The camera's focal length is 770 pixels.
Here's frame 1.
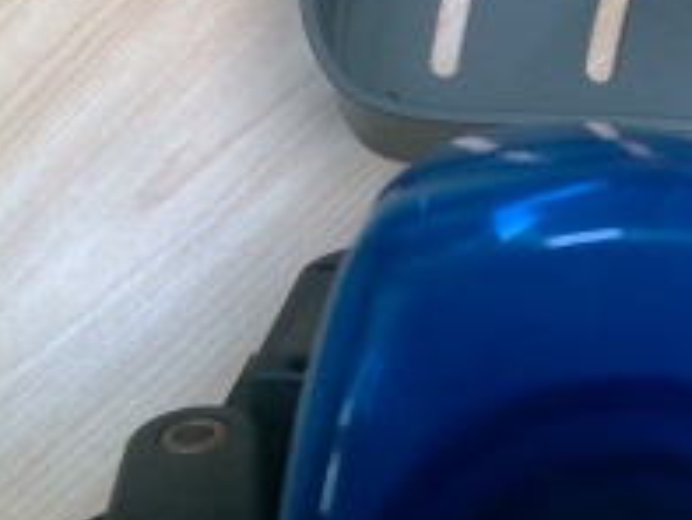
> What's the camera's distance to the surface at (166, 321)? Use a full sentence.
The surface at (166, 321) appears at a camera distance of 20.3 cm.
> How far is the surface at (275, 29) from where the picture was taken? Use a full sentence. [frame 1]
Seen from the camera, the surface at (275, 29) lies at a depth of 20.8 cm.
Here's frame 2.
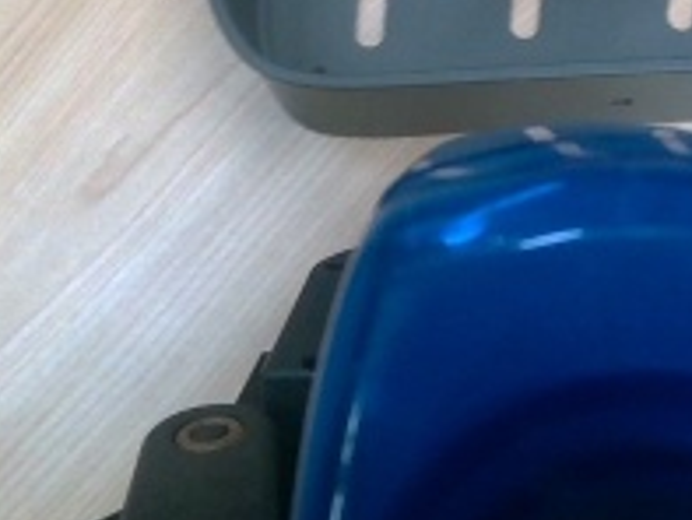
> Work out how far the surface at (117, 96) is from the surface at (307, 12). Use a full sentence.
The surface at (117, 96) and the surface at (307, 12) are 5.5 cm apart.
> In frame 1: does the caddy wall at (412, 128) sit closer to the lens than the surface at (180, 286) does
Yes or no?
Yes.
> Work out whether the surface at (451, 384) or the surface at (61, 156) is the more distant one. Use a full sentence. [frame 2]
In terms of distance to the camera, between the surface at (451, 384) and the surface at (61, 156) the larger belongs to the surface at (61, 156).
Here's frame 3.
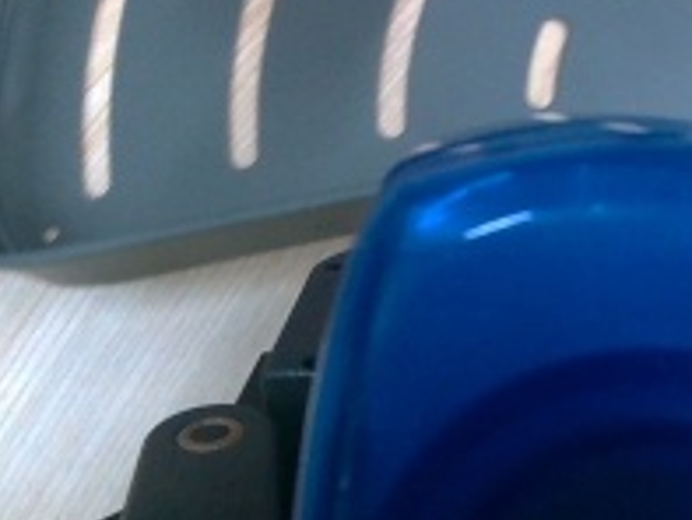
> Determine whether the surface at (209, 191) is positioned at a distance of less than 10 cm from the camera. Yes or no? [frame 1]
No.
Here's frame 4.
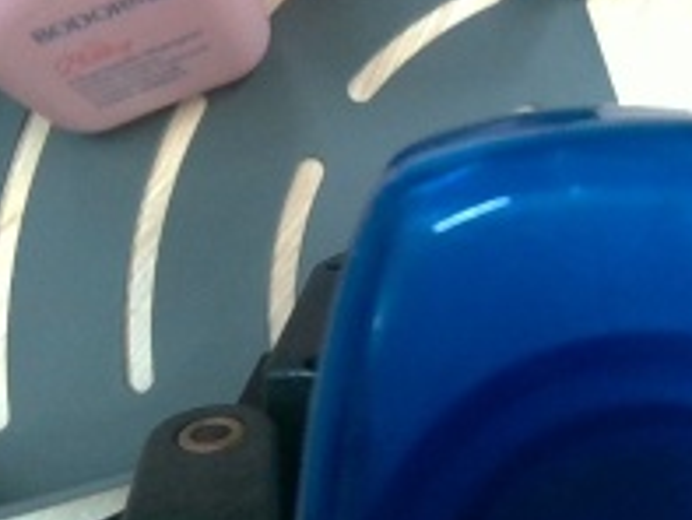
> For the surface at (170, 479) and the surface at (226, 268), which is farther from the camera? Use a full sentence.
Of the surface at (170, 479) and the surface at (226, 268), the more distant from the viewpoint is the surface at (226, 268).
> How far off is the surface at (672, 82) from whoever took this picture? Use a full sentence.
In this image, the depth of the surface at (672, 82) is roughly 21.8 cm.
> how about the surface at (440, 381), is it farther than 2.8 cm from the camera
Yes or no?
Yes.
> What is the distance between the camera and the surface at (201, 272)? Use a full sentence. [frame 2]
The z-distance from the camera to the surface at (201, 272) is 20.6 cm.
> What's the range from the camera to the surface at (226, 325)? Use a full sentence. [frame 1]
Along the camera's viewing axis, the surface at (226, 325) is 20.1 cm out.
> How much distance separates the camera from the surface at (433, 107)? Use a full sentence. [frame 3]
The distance from the camera to the surface at (433, 107) comes out to 20.7 cm.
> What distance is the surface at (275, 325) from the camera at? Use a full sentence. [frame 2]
Relative to the camera, the surface at (275, 325) sits at a depth of 20.1 cm.
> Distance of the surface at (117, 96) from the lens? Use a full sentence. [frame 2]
The surface at (117, 96) has a depth from the camera of 21.4 cm.
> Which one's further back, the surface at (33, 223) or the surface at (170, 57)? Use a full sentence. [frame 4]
Of the surface at (33, 223) and the surface at (170, 57), the one farther from the camera is the surface at (33, 223).
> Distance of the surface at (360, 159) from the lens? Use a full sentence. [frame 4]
The camera is separated from the surface at (360, 159) by 22.4 cm.
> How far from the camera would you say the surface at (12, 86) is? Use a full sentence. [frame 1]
The depth of the surface at (12, 86) is 21.6 cm.
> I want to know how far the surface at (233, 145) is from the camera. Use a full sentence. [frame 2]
In camera coordinates, the surface at (233, 145) has a depth of 20.8 cm.
